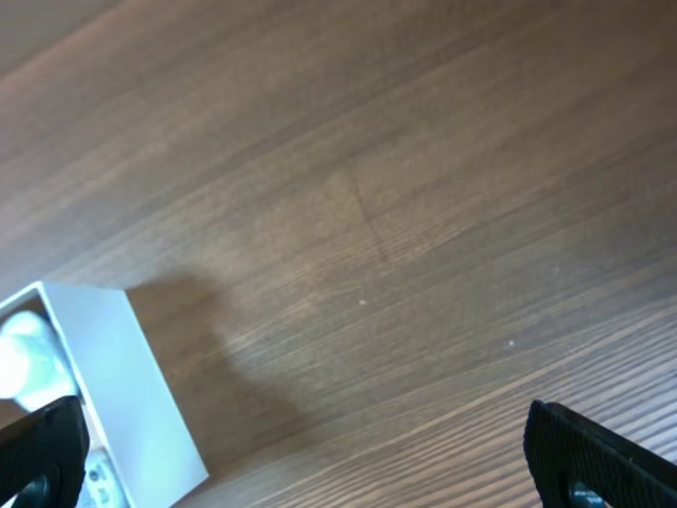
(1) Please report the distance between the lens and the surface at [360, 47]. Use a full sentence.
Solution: Relative to the camera, the surface at [360, 47] sits at a depth of 42.0 centimeters.
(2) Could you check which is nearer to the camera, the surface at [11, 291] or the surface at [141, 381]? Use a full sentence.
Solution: Of the surface at [11, 291] and the surface at [141, 381], the shallower in depth is the surface at [141, 381].
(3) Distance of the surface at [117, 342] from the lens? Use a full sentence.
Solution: The surface at [117, 342] has a depth from the camera of 36.5 centimeters.
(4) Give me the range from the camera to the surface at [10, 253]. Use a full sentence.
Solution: The depth at the surface at [10, 253] is 44.3 centimeters.
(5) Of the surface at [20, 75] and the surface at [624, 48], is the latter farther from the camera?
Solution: no
